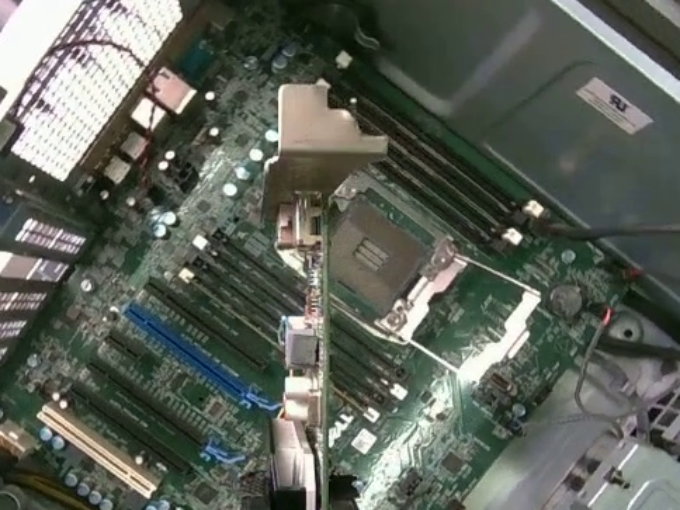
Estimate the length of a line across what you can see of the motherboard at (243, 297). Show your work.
True size ≈ 29.7 cm
Opposite edges: (98, 188), (480, 476)
Apparent size = √((480 - 98)² + (476 - 188)²) = 478 px
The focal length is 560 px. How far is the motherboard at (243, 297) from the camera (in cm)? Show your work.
Distance from the camera = focal length · true size / apparent size = 560 · 29.7 / 478 = 34.8 cm
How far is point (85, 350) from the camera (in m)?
0.35
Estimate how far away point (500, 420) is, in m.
0.35
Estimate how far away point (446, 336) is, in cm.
34.5
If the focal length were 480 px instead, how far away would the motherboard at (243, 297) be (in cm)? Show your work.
Distance from the camera = focal length · true size / apparent size = 480 · 29.7 / 478 = 29.8 cm
